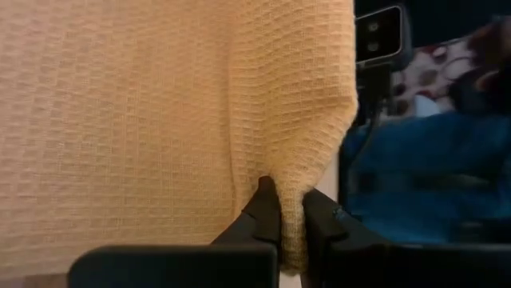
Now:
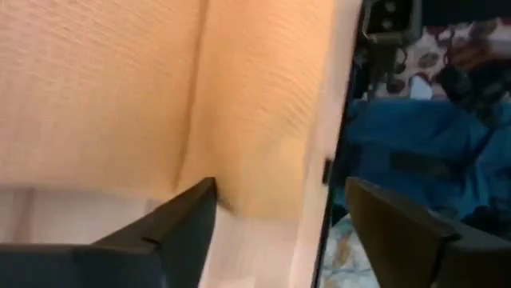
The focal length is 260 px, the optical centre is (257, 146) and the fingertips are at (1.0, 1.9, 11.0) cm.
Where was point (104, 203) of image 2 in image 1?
out of view
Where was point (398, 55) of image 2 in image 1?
[393, 79]
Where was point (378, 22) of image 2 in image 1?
[364, 47]
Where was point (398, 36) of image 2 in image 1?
[389, 60]
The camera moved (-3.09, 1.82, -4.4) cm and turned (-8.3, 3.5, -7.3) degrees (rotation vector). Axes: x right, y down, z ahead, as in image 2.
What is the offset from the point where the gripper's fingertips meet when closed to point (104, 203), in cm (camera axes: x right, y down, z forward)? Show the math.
Match in image 1: out of view, so can't triangulate
Depth ~ 10.7 cm
Right of the camera = (x - centre x) * depth / focal length = (104 - 257) * 10.7 / 260 = -6.3 cm
Down from the camera = (y - centre y) * depth / focal length = (203 - 146) * 10.7 / 260 = 2.3 cm
Offset = (right, down, depth) - fingertips = (-6.3, 2.3, 10.7) - (1.0, 1.9, 11.0) = (-7.3, 0.4, -0.3) cm
Would closing now pinch that exact spot? no
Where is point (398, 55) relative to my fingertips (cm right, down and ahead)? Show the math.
Match in image 1: (393, 79)
Lens distortion: small
Without the rotation = (393, 79) rotated by (8.3, -3.5, 7.3) degrees = (389, 57)
Disparity in x = 389 - 398 = -9 px, too small to triangulate
Depth ~ 24.6 cm
Right of the camera ~ 13.5 cm
Down from the camera ~ -8.7 cm
Offset = (right, down, depth) - fingertips = (13.5, -8.7, 24.6) - (1.0, 1.9, 11.0) = (12.5, -10.6, 13.6) cm
Would closing now pinch that exact spot? no
